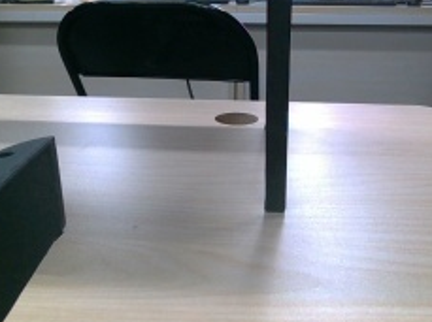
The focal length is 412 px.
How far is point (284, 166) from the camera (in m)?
0.24
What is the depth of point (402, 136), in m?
0.44
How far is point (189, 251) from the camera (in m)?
0.23
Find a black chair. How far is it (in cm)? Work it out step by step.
Pixel: (157, 48)
Endpoints: (56, 46), (256, 52)
Size in pixels = sqrt((256 - 56)^2 + (52 - 46)^2) = 200 px
Real size ≈ 44.3 cm
Depth = focal length * real size / size in pixels = 412 * 44.3 / 200 = 91.3 cm
